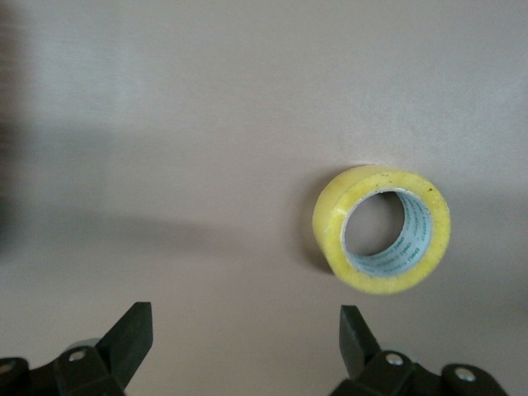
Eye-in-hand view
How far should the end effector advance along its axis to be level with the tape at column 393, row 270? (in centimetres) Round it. 13
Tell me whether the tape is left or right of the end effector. right
